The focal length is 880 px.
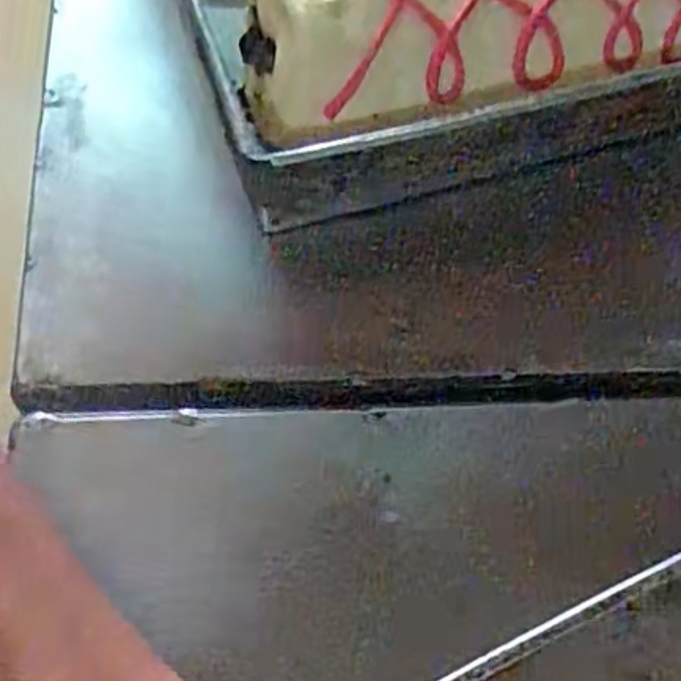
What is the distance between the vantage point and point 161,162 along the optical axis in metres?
0.478

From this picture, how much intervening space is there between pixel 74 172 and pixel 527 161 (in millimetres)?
239

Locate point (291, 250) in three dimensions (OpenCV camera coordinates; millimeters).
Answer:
(-26, -47, 466)

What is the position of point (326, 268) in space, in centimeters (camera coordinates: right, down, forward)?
(-0.8, -3.8, 46.8)

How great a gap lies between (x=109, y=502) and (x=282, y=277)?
0.505 feet

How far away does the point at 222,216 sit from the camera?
0.468 m

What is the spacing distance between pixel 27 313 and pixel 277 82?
173mm

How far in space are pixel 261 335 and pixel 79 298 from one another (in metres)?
0.095

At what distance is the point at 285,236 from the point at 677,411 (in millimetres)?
216

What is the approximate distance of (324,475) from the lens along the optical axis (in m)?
0.403

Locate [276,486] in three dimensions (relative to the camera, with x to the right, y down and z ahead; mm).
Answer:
(-30, 67, 399)

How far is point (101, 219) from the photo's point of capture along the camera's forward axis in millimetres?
469

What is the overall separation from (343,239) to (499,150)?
0.301 ft

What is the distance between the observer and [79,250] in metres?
0.465

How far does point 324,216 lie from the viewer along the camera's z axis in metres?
0.458

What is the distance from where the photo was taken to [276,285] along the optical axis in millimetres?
470

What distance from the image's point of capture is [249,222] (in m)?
0.464

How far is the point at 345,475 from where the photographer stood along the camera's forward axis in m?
0.405
